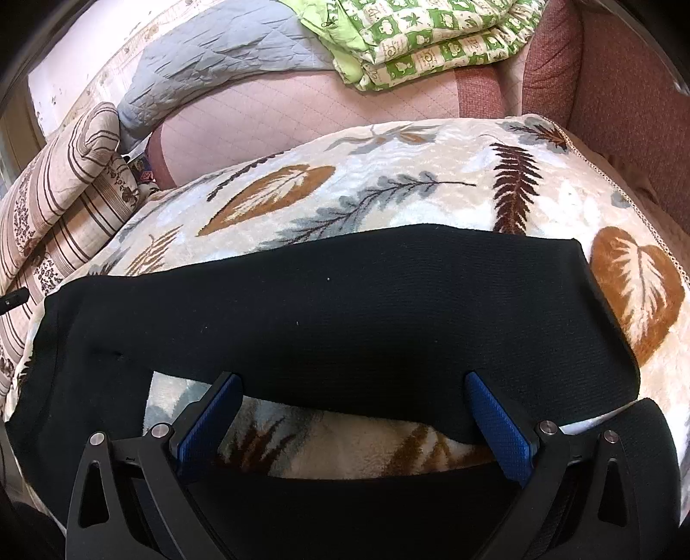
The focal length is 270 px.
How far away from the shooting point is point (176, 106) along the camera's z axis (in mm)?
373

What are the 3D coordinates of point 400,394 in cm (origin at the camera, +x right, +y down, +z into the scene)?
(2.2, 4.3, 11.1)

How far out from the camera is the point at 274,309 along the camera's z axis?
136 millimetres

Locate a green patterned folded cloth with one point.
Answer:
[431, 34]

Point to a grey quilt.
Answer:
[215,60]

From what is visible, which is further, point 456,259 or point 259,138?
point 259,138

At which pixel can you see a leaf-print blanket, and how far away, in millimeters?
(388, 189), 212 millimeters

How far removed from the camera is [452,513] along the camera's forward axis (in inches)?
2.73

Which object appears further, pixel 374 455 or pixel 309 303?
pixel 309 303

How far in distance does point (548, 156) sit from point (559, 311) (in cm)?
26.4

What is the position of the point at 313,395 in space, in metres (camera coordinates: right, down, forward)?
(-0.017, 0.046, 0.118)

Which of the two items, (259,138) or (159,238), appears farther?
(259,138)

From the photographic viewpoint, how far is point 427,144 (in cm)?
27.8

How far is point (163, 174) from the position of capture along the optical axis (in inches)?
18.53

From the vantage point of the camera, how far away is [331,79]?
342 millimetres

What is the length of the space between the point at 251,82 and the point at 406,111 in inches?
11.61

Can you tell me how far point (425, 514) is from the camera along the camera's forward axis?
71 mm

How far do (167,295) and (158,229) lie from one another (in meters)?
0.228

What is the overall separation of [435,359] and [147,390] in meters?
0.188

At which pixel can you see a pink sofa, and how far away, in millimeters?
(280,125), 404 millimeters

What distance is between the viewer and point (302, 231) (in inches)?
8.43
